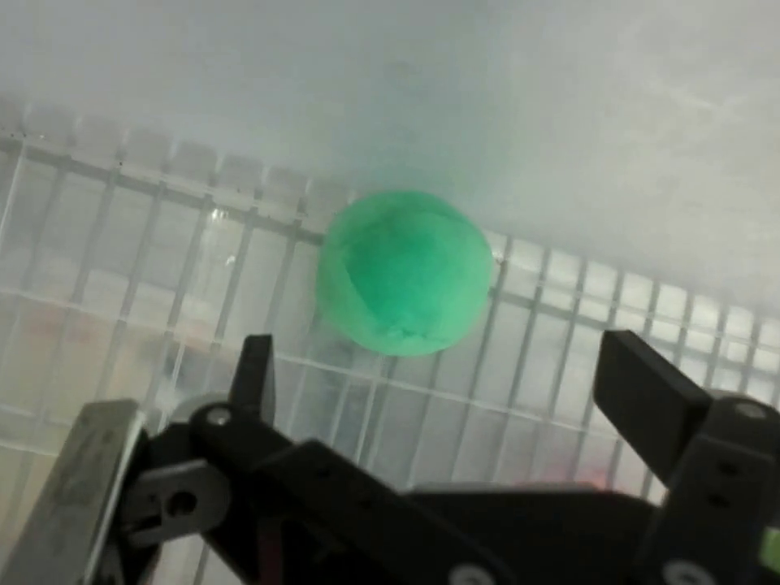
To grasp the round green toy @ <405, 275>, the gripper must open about 6 cm.
